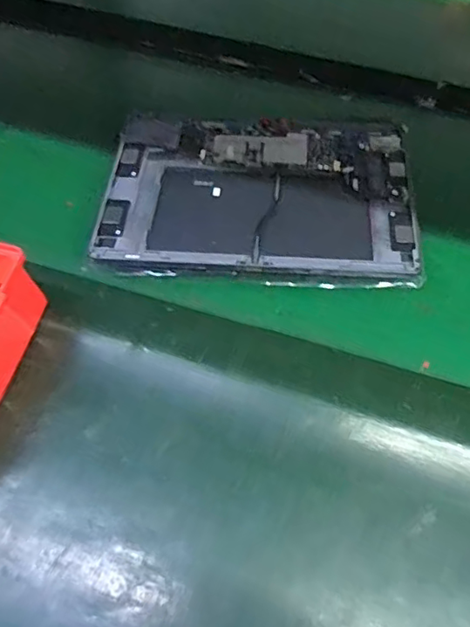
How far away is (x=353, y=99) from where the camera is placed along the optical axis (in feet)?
1.803

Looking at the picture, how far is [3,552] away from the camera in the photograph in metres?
0.369

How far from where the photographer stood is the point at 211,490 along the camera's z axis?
374mm

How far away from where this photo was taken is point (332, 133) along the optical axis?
50.3cm

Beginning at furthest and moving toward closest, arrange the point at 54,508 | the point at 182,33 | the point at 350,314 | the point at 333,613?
the point at 182,33, the point at 350,314, the point at 54,508, the point at 333,613

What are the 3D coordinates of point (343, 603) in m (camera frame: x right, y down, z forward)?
(0.065, 0.168, 0.344)

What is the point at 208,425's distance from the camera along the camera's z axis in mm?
391

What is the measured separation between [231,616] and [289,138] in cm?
37.0

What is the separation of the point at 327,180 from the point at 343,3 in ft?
2.768

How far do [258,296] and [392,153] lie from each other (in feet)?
0.614

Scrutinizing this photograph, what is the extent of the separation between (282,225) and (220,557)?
0.241m

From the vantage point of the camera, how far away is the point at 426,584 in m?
0.345

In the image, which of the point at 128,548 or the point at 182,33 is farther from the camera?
the point at 182,33

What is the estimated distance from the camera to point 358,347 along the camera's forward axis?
16.25 inches

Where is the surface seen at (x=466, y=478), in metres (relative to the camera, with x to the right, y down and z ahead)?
(0.151, 0.106, 0.364)

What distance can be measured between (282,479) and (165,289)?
16.2 cm

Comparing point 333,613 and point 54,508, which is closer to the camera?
point 333,613

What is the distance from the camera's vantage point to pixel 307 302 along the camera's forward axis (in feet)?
1.387

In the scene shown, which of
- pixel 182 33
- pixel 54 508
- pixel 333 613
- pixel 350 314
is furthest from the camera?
pixel 182 33

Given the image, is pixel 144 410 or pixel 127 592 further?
pixel 144 410

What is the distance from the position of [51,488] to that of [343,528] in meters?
0.187

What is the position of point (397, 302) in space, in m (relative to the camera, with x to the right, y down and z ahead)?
(0.126, -0.009, 0.430)

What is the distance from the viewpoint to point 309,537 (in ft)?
1.180
